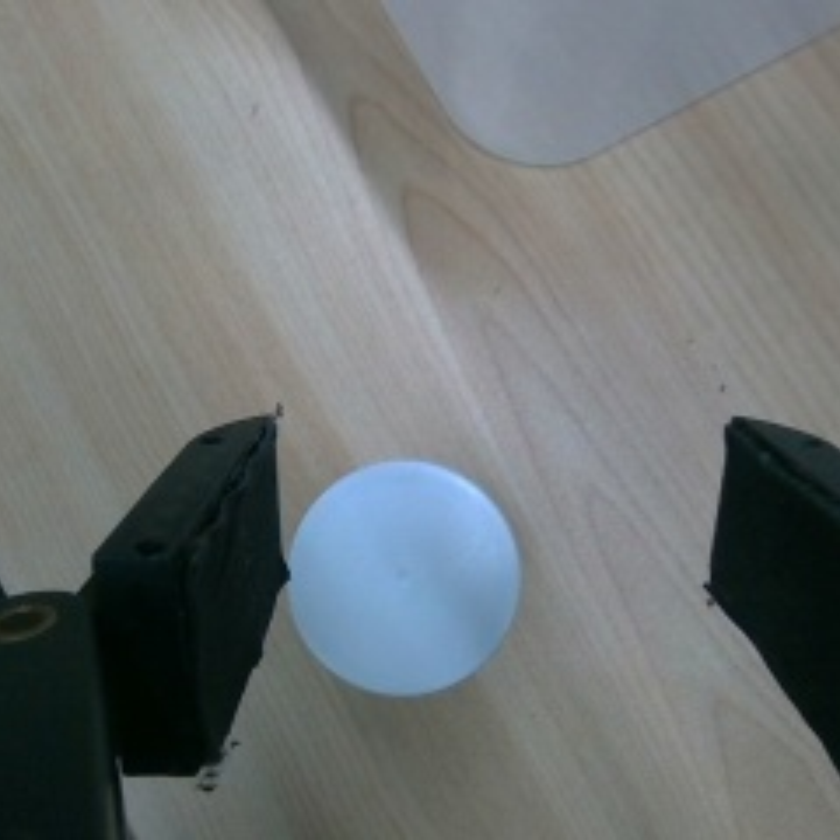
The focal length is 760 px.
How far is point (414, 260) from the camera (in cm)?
19.4
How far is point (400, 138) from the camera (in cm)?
19.8
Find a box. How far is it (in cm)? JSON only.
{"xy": [603, 68], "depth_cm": 20.2}
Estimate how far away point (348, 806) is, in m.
0.177
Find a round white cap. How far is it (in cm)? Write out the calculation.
Pixel: (400, 575)
Endpoints: (404, 460), (404, 694)
Apparent span = 694 - 460 = 234 px
Physical span ~ 4.3 cm
Depth = focal length * physical span / apparent span = 760 * 4.3 / 234 = 14.0 cm
